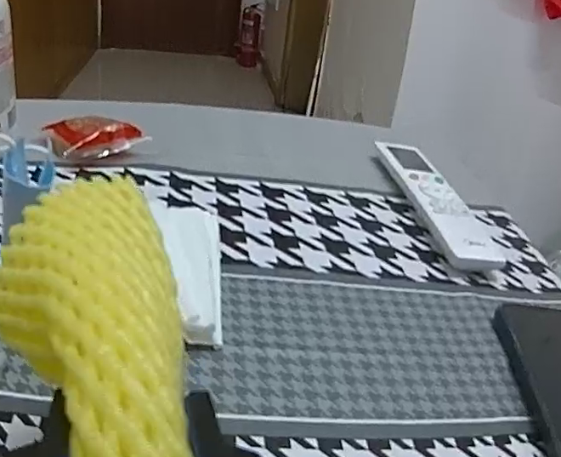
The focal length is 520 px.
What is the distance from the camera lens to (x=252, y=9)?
140.56 inches

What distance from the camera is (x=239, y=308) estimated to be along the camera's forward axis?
0.286 m

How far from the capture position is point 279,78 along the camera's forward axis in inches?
117.92

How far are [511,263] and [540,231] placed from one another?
4.762 ft

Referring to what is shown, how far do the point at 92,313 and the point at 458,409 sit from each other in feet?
0.705

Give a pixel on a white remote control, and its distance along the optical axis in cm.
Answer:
(437, 202), 40.8 cm

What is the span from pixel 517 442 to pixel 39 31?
2475 mm

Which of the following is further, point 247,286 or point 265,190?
point 265,190

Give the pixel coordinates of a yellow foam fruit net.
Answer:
(105,321)

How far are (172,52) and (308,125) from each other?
3.492m

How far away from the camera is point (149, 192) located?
1.235 ft

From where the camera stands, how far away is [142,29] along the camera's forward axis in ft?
11.892

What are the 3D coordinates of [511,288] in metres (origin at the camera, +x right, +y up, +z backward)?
(0.177, -0.040, -0.364)

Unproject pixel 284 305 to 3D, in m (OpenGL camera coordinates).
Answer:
(0.003, -0.044, -0.296)

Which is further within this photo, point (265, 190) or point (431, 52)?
point (431, 52)

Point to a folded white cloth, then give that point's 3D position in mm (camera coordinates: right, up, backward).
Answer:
(194,271), at (-47, -23, -280)

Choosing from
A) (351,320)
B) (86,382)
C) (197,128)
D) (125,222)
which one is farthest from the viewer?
(197,128)

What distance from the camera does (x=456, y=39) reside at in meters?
1.292

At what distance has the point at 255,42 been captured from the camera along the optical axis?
361.0cm

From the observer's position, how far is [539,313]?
32.1 cm
